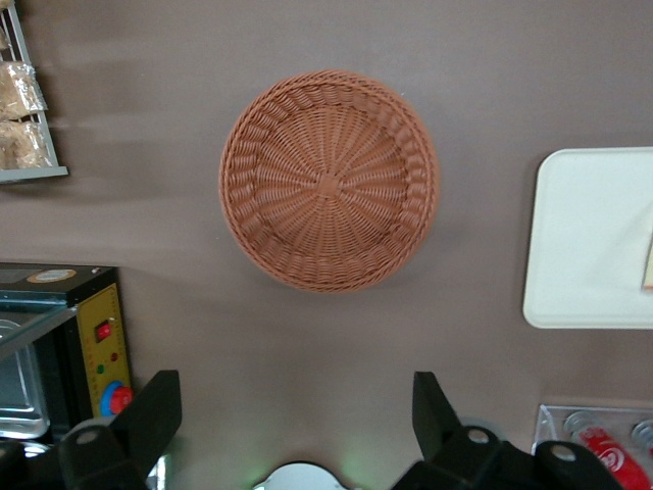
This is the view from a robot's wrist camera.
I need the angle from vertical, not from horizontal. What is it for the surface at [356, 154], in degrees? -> 89
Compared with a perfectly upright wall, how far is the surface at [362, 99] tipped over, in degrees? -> 24
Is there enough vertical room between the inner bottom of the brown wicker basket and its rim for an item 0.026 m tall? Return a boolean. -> True
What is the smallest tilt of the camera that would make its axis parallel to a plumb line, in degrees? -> 15
